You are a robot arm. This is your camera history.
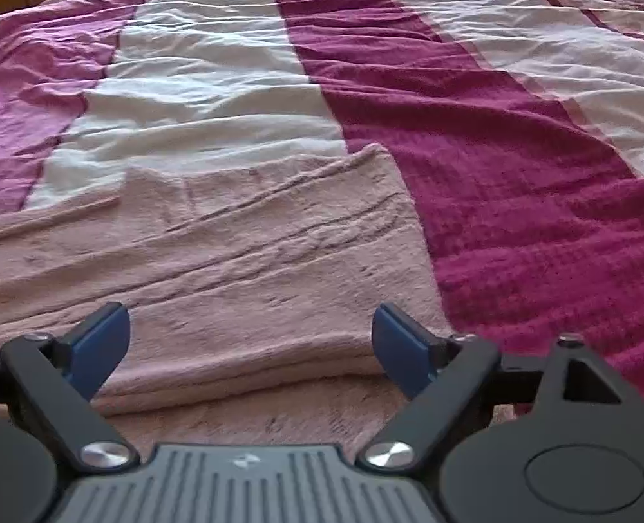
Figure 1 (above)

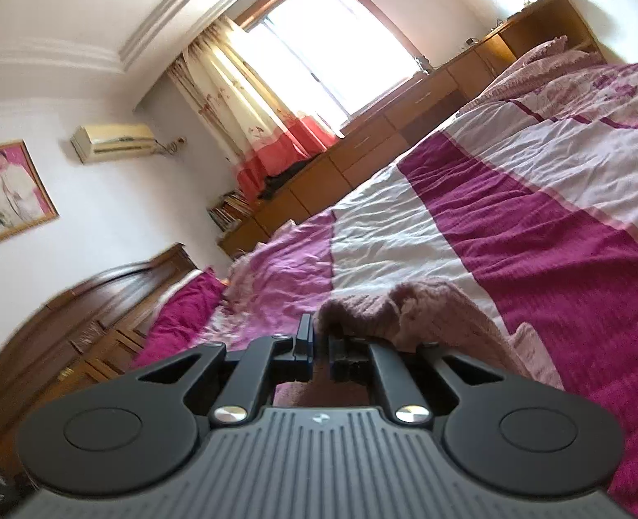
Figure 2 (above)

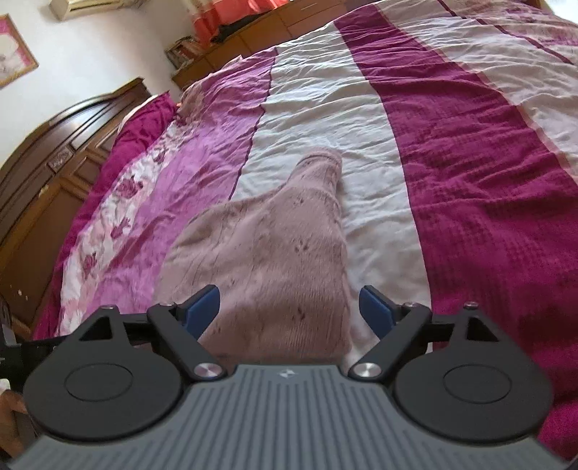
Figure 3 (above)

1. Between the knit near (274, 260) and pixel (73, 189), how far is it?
1371mm.
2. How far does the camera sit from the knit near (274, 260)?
218mm.
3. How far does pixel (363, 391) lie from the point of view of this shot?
49mm.
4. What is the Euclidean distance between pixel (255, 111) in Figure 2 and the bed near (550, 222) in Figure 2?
2598mm.
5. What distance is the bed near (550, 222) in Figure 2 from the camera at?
329mm.
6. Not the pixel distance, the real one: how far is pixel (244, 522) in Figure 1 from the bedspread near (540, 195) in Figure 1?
277mm.
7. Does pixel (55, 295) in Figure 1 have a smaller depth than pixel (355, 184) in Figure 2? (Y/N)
Y.
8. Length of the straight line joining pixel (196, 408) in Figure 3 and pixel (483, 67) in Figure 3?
548mm.
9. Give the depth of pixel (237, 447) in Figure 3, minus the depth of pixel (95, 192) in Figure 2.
-1643mm.
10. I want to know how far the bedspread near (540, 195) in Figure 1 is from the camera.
275mm.
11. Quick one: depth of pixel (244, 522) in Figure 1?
48mm.
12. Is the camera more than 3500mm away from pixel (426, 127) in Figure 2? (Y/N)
N.
